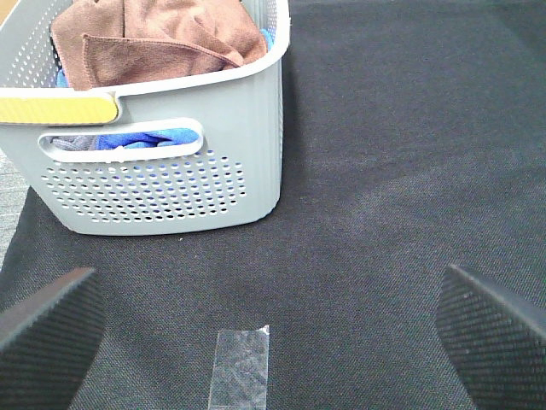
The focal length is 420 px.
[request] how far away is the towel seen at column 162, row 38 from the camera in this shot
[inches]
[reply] 18.7 in.
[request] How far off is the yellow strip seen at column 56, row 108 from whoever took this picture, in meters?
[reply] 0.282 m.
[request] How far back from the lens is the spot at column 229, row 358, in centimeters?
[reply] 35.0 cm.
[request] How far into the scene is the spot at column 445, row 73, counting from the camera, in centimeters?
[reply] 57.6 cm.
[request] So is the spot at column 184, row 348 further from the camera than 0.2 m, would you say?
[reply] Yes.
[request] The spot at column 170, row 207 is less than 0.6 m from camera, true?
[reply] Yes.
